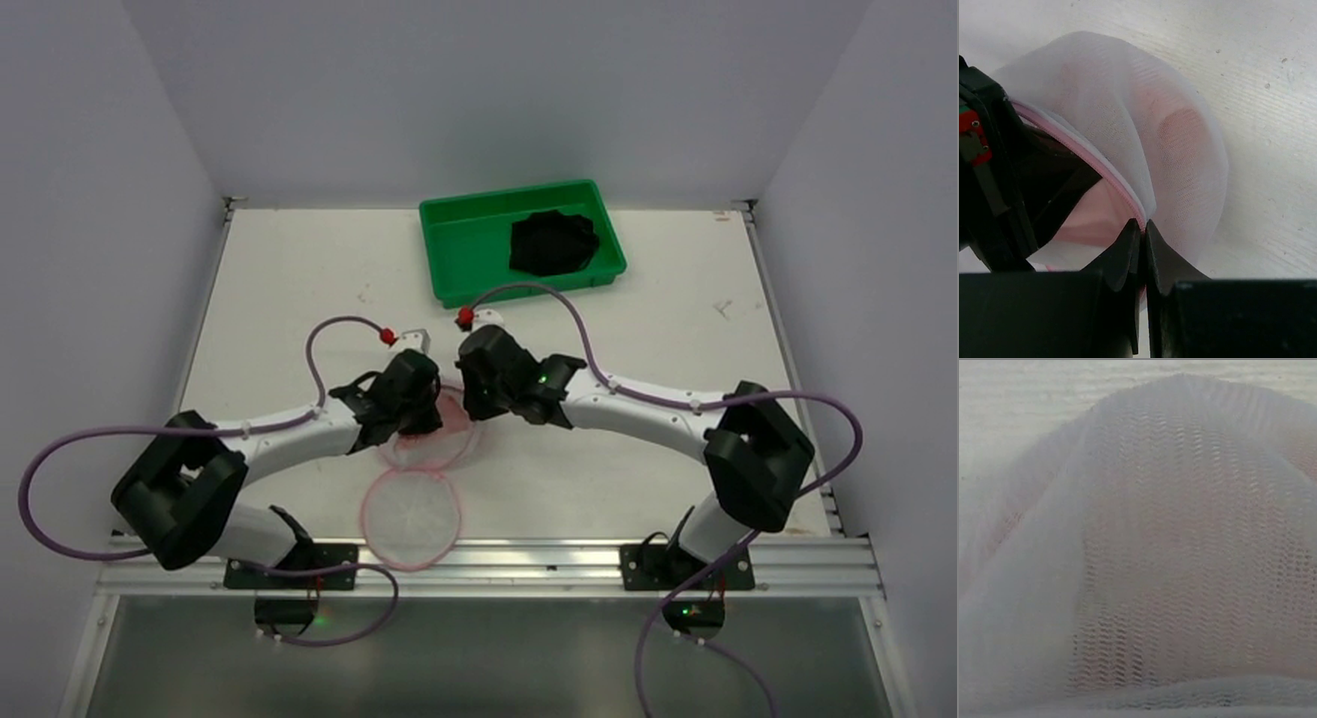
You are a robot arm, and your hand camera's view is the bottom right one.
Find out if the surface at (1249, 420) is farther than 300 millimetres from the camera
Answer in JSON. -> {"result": false}
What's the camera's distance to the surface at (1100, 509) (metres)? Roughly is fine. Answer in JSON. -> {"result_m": 0.13}
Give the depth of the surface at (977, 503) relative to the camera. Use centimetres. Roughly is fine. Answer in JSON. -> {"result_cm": 15}
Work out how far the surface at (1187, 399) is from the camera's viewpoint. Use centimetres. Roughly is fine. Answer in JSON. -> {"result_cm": 15}
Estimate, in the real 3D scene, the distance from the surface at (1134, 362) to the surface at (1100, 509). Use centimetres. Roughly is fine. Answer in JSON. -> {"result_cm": 5}
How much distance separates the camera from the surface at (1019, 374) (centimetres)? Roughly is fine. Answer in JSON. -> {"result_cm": 15}
